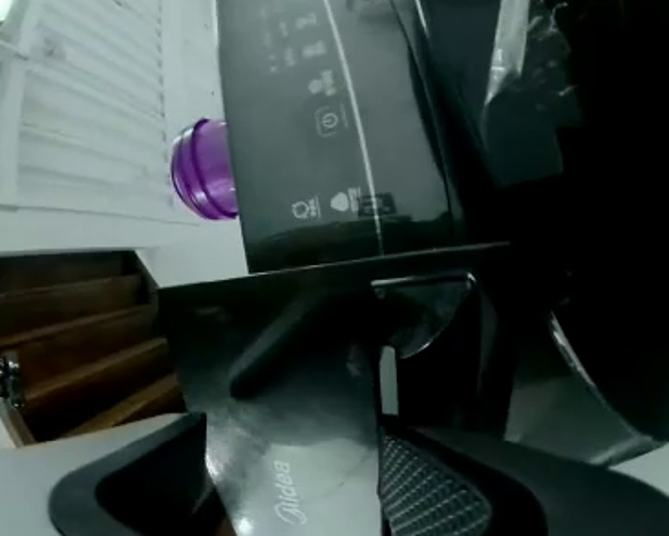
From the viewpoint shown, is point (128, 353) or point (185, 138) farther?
point (128, 353)

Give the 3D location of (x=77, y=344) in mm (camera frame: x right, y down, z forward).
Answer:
(-1286, 378, 1008)

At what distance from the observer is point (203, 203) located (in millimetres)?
392

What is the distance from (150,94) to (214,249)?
6.206 ft

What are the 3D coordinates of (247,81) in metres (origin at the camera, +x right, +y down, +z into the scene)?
(-0.049, -0.116, 0.148)

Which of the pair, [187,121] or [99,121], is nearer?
[99,121]

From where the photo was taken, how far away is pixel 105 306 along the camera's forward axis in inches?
52.91

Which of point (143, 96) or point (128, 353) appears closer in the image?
point (128, 353)

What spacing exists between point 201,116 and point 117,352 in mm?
2974

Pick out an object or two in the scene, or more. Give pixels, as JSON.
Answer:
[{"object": "control panel", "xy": [324, 101]}]

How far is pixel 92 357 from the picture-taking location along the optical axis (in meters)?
1.077

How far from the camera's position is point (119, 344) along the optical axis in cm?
127.4

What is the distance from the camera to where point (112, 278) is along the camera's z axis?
1.432m

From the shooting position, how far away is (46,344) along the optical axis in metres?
0.845

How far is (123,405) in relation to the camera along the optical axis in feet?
3.411

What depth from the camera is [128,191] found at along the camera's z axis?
6.069ft

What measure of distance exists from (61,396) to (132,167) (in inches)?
74.66

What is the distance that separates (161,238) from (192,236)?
0.358m
